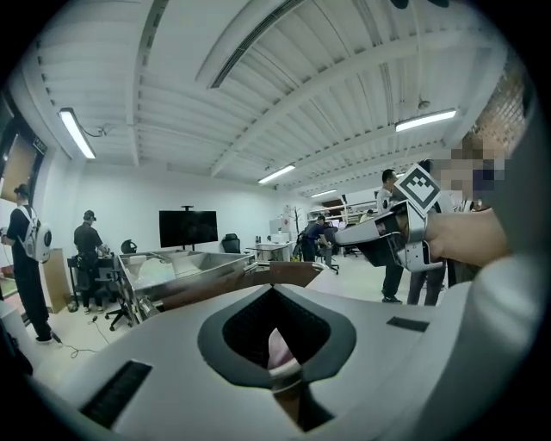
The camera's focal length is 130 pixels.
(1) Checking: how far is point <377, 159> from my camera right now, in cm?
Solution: 317.8 cm.
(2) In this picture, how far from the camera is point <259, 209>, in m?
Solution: 4.459 m.
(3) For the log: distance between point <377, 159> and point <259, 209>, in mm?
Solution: 4176 mm.
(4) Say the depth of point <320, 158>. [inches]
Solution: 116.5 in.
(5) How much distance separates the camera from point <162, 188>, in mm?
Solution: 2412 mm.
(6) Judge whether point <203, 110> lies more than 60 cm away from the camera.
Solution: Yes.
